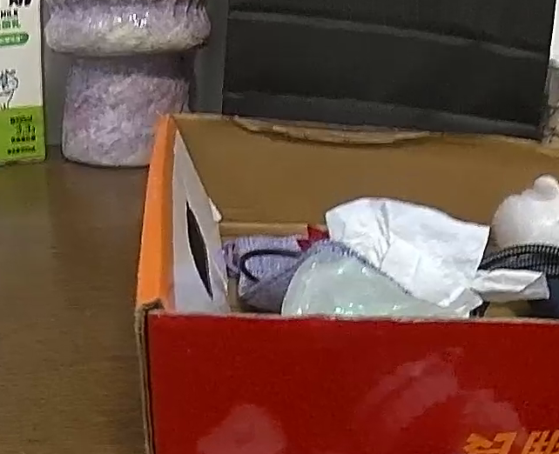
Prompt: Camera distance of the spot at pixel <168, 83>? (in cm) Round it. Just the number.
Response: 52

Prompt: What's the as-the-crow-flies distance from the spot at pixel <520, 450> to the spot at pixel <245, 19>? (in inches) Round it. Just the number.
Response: 15

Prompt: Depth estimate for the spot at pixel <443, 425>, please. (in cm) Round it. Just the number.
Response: 17

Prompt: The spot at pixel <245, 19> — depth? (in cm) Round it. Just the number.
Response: 48

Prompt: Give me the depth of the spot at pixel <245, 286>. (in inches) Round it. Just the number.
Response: 12

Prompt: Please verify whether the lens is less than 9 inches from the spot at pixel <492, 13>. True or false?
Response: false

